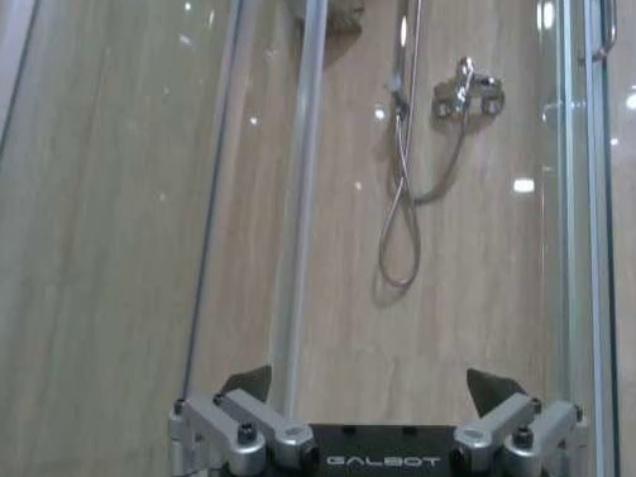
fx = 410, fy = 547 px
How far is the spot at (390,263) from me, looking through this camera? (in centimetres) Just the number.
121.0
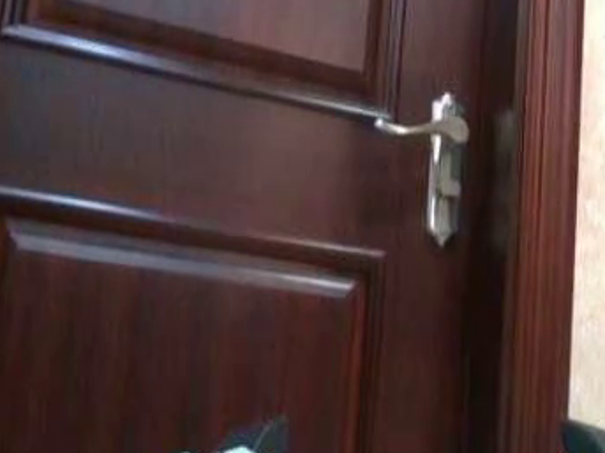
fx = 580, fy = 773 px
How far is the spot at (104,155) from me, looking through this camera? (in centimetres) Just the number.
68.1
